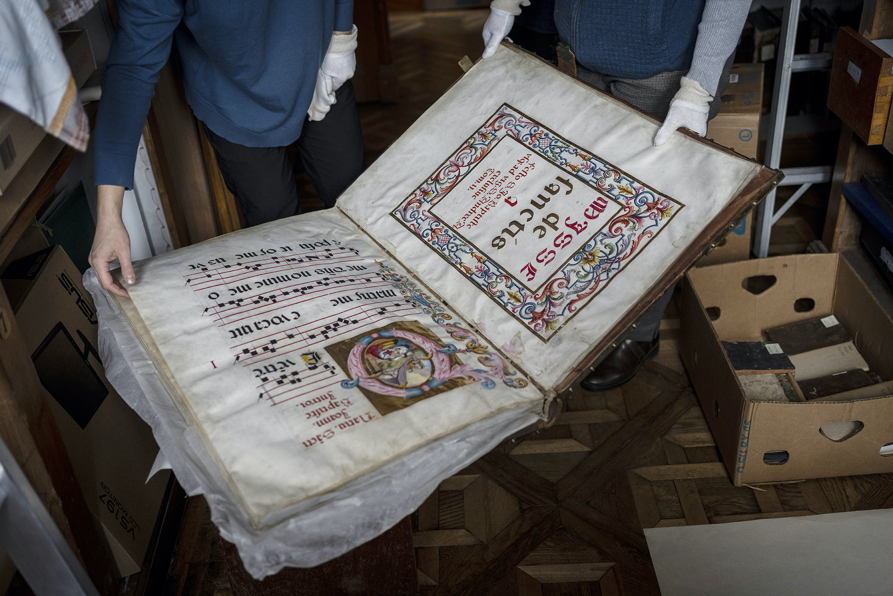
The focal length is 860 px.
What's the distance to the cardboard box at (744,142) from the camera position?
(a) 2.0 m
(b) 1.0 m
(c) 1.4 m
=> a
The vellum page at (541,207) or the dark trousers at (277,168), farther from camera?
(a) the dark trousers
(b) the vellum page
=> a
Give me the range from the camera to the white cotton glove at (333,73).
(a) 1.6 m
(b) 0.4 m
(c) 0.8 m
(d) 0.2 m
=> a
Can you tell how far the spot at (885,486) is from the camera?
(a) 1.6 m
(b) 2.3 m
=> a
